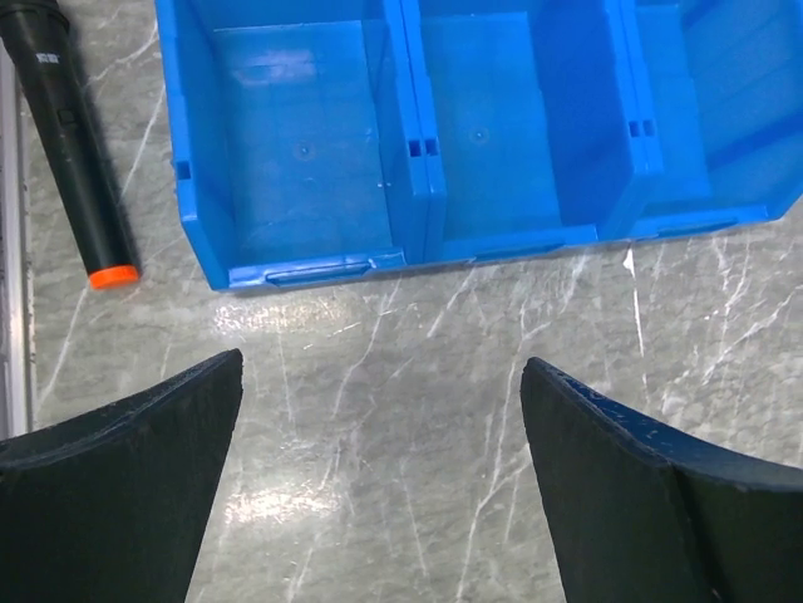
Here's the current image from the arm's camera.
Q: From the fingertips, how far forward (along the gripper axis) is the blue three-compartment bin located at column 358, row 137, in cm?
A: 29.4
Q: Follow the gripper's pointing line: does it get within 5 cm of the blue three-compartment bin? Yes or no?
A: No.
